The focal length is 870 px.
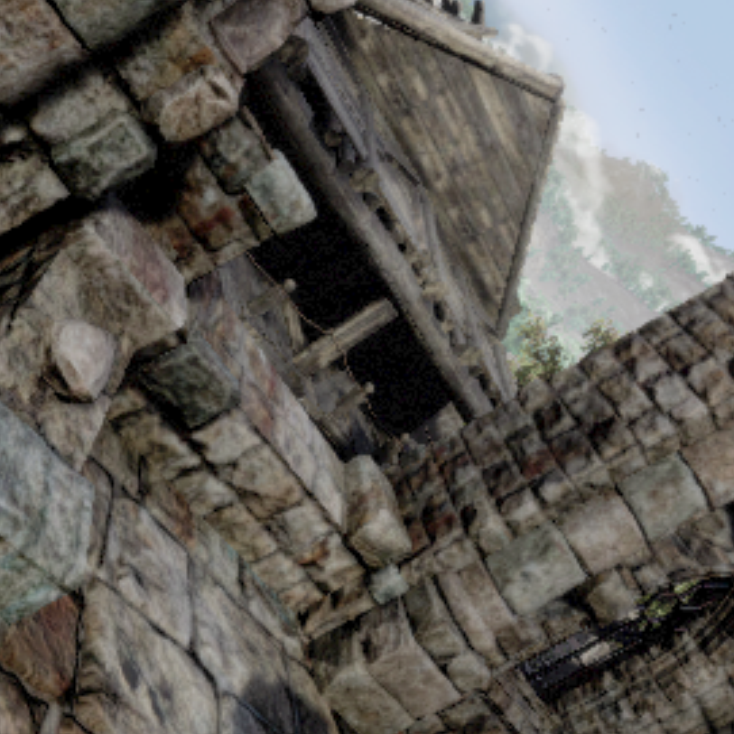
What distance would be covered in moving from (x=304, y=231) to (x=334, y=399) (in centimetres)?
296

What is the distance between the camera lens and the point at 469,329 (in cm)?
1512

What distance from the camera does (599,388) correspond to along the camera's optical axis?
26.4 feet

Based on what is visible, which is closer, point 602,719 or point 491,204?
point 602,719

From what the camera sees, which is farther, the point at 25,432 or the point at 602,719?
the point at 602,719

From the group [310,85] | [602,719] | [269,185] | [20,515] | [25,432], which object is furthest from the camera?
[310,85]

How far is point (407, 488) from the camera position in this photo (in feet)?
27.4

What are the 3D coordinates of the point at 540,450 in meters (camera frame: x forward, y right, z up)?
(7.88, 1.58, -0.73)

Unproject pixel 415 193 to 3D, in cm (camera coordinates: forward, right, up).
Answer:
(1467, 87, 302)

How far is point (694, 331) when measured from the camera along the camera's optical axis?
7.95 m

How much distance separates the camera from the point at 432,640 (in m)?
7.45

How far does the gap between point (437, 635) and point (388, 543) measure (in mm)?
842

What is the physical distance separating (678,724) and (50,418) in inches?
361

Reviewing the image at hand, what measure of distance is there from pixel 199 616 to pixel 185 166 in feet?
10.1

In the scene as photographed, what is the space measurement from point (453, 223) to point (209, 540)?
10213 mm

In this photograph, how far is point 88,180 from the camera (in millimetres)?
4263

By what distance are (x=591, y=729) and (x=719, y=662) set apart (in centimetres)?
164

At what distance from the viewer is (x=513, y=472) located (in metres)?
7.86

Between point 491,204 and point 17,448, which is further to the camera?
point 491,204

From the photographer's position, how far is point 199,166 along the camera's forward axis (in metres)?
5.24

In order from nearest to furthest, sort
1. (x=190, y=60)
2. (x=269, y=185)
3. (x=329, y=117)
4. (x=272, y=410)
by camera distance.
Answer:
(x=190, y=60)
(x=269, y=185)
(x=272, y=410)
(x=329, y=117)

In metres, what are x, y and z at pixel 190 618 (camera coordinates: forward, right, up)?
(6.08, -1.16, -1.66)

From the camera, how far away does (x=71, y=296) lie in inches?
173
